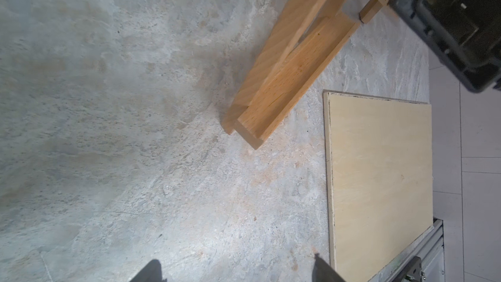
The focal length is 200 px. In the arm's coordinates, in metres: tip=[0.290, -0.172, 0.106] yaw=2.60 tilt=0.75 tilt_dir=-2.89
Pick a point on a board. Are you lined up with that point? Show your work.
Board: at (378, 131)
Where the gripper would land if lowered straight down: (180, 218)
Error right in the image ~ 0.360 m
Error up in the image ~ 0.095 m
Image right, in the arm's axes = (cos(yaw), sin(yaw)) = (cos(2.60), sin(2.60)) = (-0.857, 0.516)
Image up, in the arm's axes = (-sin(yaw), cos(yaw)) = (-0.516, -0.857)
Move = error right * image right + error up * image up = 0.360 * (-0.857, 0.516) + 0.095 * (-0.516, -0.857) = (-0.358, 0.104) m
New position = tip + move = (0.290, -0.172) + (-0.358, 0.104) = (-0.068, -0.068) m
Distance to move = sqrt((-0.358)**2 + 0.104**2) = 0.373 m
Lined up (within 0.02 m)? 0.373 >= 0.02, so no
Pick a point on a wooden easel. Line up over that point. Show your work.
Wooden easel: at (305, 7)
Where the gripper would land if lowered straight down: (180, 218)
Error right in the image ~ 0.046 m
Error up in the image ~ 0.134 m
Image right, in the arm's axes = (cos(yaw), sin(yaw)) = (cos(2.60), sin(2.60)) = (-0.857, 0.516)
Image up, in the arm's axes = (-sin(yaw), cos(yaw)) = (-0.516, -0.857)
Move = error right * image right + error up * image up = 0.046 * (-0.857, 0.516) + 0.134 * (-0.516, -0.857) = (-0.109, -0.091) m
New position = tip + move = (0.290, -0.172) + (-0.109, -0.091) = (0.181, -0.263) m
Distance to move = sqrt((-0.109)**2 + (-0.091)**2) = 0.142 m
Lined up to begin with (within 0.02 m)? 0.142 >= 0.02, so no
